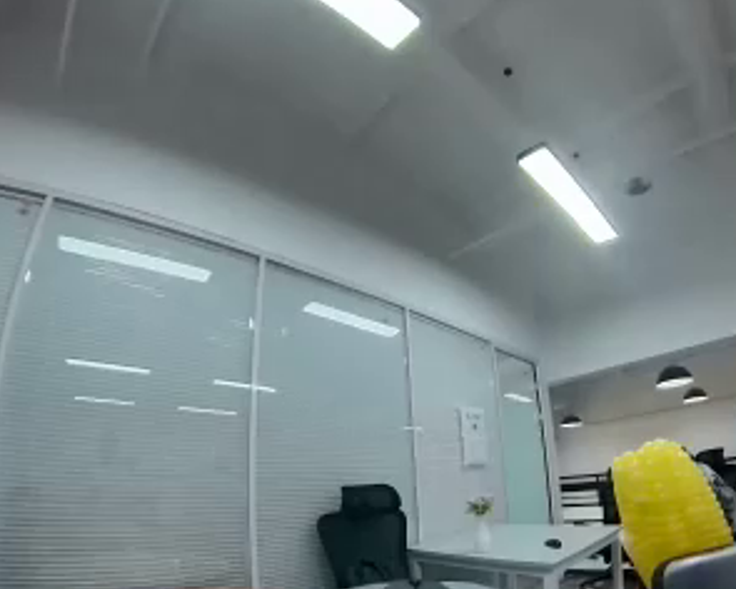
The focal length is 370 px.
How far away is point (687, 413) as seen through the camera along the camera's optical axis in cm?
451.0

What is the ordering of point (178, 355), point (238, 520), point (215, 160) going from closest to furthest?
point (238, 520)
point (178, 355)
point (215, 160)

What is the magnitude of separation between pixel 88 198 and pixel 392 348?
1.864 metres

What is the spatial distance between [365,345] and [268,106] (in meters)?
1.802

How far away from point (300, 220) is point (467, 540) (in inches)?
86.96

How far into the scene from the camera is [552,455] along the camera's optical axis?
326.7 centimetres

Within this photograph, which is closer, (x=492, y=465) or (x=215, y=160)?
(x=215, y=160)

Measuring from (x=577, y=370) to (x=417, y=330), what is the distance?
196.7 cm

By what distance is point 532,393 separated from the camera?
3.499 metres

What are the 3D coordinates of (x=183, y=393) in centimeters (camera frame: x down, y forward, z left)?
(39.7, 155.2, 81.9)

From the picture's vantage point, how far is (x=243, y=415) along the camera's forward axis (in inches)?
65.67

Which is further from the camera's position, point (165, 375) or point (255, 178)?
point (255, 178)

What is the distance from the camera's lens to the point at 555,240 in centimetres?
353.4

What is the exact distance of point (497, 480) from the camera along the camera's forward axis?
259.5 cm

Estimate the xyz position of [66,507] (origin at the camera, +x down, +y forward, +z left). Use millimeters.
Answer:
(704, 1072, 1165)

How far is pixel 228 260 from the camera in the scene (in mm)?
1974

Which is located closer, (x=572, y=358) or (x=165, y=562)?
(x=165, y=562)

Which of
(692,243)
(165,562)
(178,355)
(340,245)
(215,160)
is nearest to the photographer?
(165,562)

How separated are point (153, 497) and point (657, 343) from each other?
3.919 meters

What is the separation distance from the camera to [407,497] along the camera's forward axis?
6.566 feet

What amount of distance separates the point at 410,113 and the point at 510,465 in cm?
283.4

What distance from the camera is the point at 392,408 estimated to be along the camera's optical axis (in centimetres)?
223.3

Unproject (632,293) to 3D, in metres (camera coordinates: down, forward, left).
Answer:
(-0.140, 3.290, -2.602)
